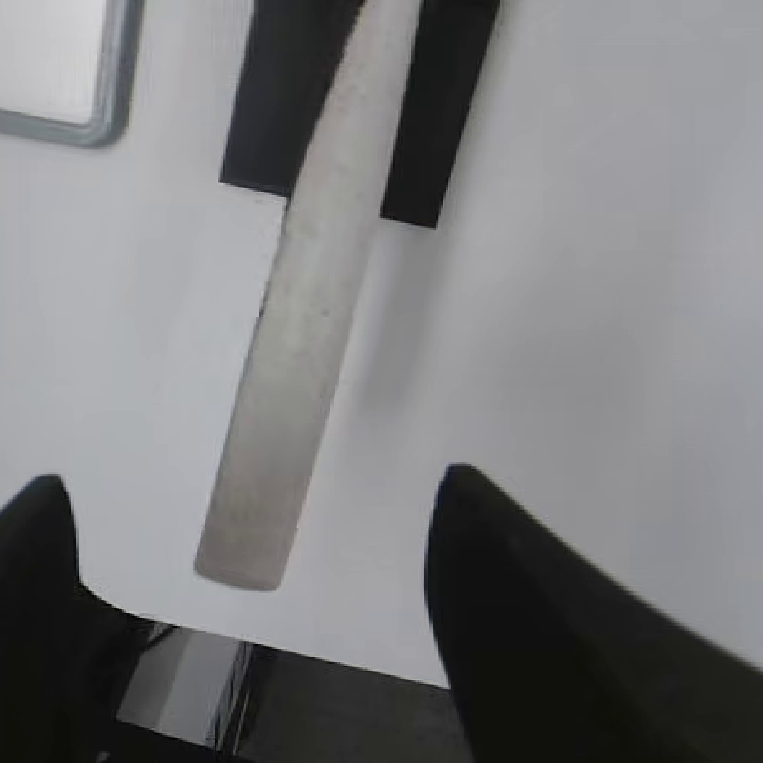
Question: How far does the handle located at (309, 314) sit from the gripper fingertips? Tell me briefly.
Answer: Estimated at 1.9 inches.

